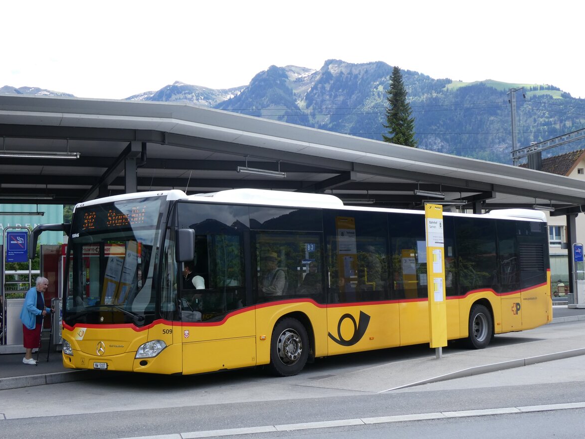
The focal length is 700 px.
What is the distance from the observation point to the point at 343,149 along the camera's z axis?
17901mm

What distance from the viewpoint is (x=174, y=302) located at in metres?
10.2

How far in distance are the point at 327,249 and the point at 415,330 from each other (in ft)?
9.75

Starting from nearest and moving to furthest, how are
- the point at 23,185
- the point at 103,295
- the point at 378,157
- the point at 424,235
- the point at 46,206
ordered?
the point at 103,295
the point at 424,235
the point at 378,157
the point at 23,185
the point at 46,206

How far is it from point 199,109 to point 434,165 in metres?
8.34

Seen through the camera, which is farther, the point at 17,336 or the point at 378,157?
the point at 378,157

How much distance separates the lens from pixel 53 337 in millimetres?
15670

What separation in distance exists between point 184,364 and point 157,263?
153 cm

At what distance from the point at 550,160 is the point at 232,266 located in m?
56.0

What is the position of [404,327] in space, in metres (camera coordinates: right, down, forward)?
(2.23, 2.14, 13.94)

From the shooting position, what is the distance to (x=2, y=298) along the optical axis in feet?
49.0

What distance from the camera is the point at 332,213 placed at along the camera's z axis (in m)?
12.9

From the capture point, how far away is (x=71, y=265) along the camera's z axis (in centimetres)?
1154

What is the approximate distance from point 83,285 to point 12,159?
807 cm

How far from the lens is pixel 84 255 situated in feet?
37.2

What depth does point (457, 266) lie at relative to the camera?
15.3 meters

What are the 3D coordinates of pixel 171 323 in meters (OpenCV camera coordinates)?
(-1.75, 1.51, 10.16)

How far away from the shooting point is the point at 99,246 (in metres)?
11.1

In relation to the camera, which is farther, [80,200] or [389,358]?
[80,200]

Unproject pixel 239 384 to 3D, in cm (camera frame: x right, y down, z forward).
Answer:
(-86, 267, 1134)

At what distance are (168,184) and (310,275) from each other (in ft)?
40.7

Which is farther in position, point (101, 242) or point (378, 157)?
point (378, 157)

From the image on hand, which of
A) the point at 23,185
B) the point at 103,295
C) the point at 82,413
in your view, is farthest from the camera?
the point at 23,185
